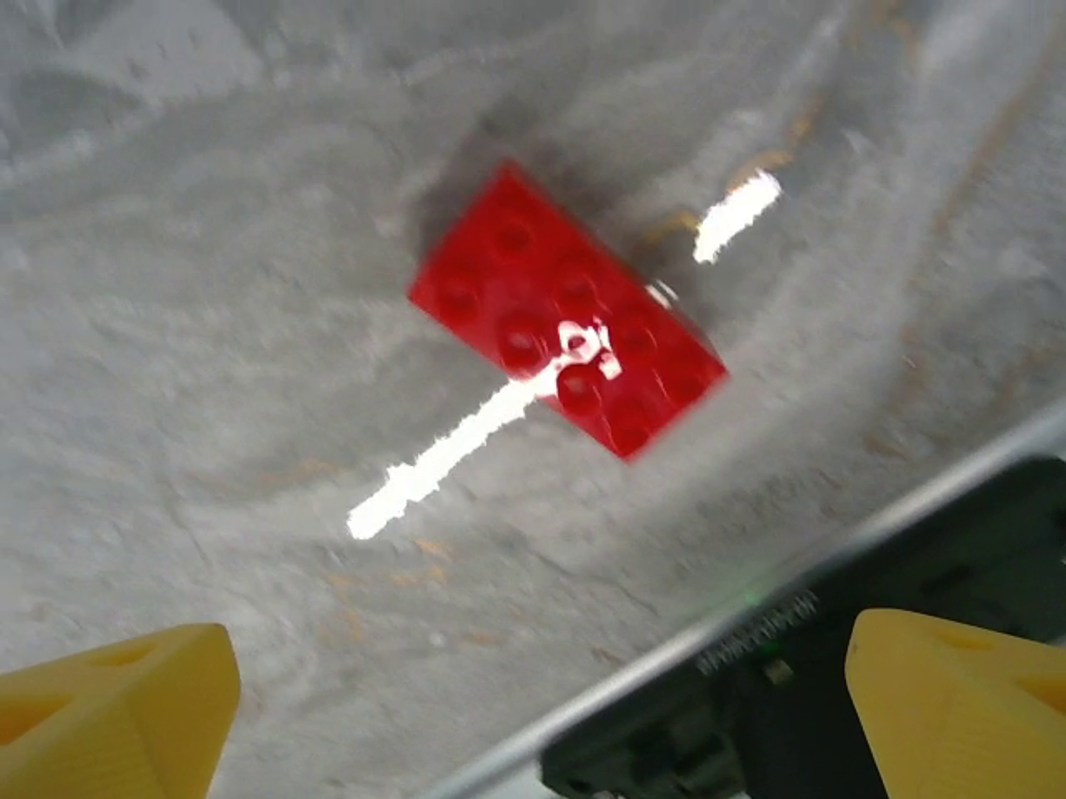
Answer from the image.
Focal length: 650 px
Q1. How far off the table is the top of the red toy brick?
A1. about 0.022 meters

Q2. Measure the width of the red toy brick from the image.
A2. about 0.031 meters

